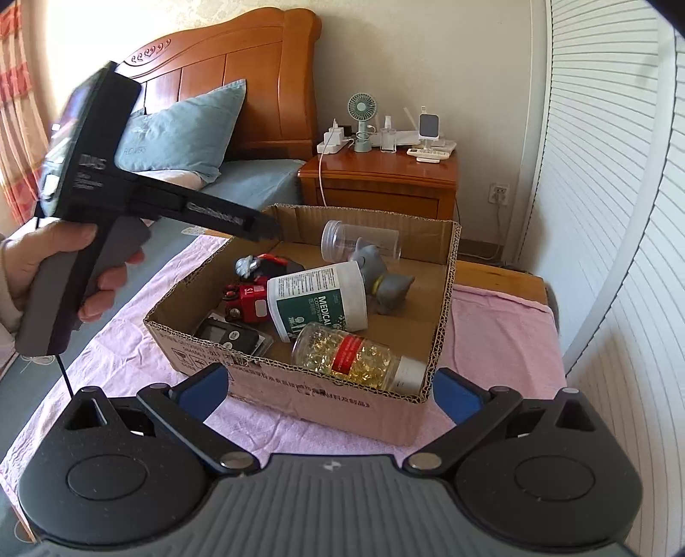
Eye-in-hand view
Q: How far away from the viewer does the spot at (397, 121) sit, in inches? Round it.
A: 42 in
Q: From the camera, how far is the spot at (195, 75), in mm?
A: 1024 mm
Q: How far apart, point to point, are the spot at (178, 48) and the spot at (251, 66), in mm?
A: 461 mm
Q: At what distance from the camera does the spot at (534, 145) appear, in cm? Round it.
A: 92 cm
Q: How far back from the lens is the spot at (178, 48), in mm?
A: 986 mm
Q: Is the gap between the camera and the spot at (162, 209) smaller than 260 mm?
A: Yes
